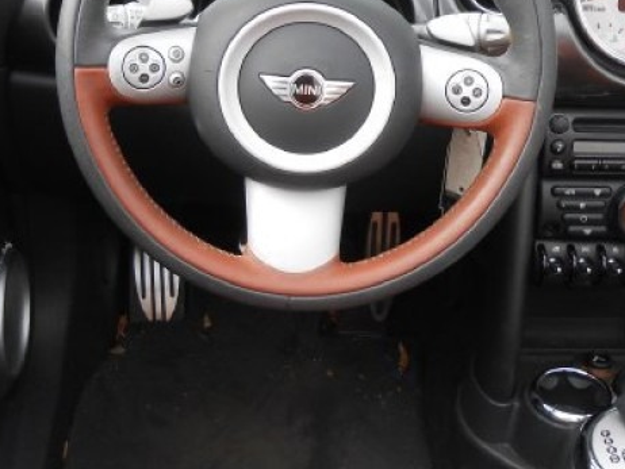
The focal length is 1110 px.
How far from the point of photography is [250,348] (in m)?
2.54

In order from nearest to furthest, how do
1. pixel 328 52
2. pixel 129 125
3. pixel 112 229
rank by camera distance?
pixel 328 52 → pixel 129 125 → pixel 112 229

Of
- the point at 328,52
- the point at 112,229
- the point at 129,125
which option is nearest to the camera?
the point at 328,52

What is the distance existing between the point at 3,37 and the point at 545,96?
0.90 meters

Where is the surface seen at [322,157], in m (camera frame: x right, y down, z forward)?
(0.01, -0.09, 1.27)

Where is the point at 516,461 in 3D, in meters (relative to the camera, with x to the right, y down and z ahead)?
(0.37, 0.41, 2.05)

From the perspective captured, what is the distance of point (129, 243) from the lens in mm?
2351

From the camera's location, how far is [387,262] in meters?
1.30

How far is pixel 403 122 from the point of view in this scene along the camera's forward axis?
1.28 meters

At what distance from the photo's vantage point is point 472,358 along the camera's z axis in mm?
2116

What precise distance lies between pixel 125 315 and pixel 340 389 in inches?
20.4

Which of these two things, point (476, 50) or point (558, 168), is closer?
point (476, 50)

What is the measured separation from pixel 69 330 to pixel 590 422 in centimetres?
97

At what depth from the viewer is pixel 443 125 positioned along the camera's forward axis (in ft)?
4.45

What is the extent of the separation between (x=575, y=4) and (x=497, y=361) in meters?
0.66

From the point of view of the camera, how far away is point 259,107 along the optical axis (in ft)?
4.14

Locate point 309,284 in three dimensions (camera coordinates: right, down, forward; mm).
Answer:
(-4, 58, 1300)

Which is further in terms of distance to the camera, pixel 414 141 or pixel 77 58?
pixel 414 141

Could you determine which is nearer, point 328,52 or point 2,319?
point 328,52

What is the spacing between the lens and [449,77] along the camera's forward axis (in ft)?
4.30

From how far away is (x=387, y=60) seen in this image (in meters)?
1.27

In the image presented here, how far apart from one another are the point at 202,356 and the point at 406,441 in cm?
51

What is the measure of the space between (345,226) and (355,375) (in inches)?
13.8
